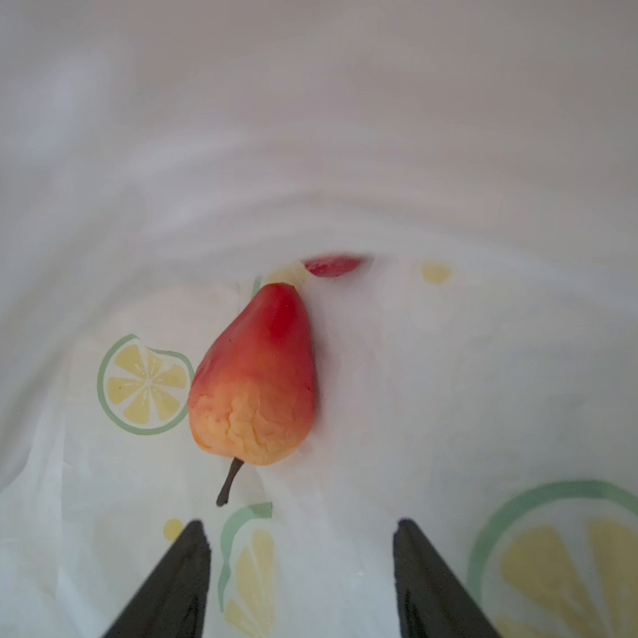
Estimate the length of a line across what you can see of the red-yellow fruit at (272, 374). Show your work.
Physical size ≈ 4.6 cm
Endpoints: (204, 356), (315, 386)
Apparent size = √((315 − 204)² + (386 − 356)²) = 115 px
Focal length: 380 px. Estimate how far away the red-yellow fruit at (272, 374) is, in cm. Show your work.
Depth = focal length × physical size ÷ apparent size = 380 × 4.6 ÷ 115 = 15.2 cm
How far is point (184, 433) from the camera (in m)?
0.20
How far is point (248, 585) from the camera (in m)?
0.15
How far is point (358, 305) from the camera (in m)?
0.15
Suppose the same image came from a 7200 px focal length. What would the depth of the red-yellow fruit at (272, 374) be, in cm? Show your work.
Depth = focal length × physical size ÷ apparent size = 7200 × 4.6 ÷ 115 = 288.0 cm
